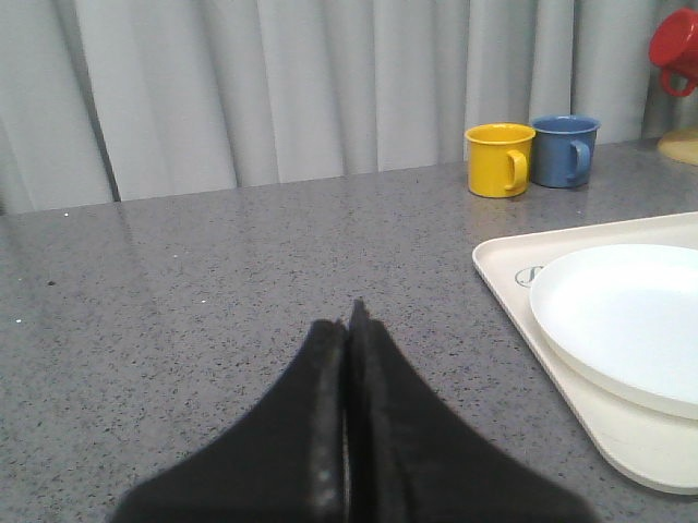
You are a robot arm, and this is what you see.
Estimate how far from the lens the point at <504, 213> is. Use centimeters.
58.4

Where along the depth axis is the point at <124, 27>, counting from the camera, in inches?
24.2

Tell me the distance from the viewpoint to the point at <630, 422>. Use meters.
0.307

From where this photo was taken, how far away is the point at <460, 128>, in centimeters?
74.0

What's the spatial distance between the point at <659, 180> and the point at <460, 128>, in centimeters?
25.0

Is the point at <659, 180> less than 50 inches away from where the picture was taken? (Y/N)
Y

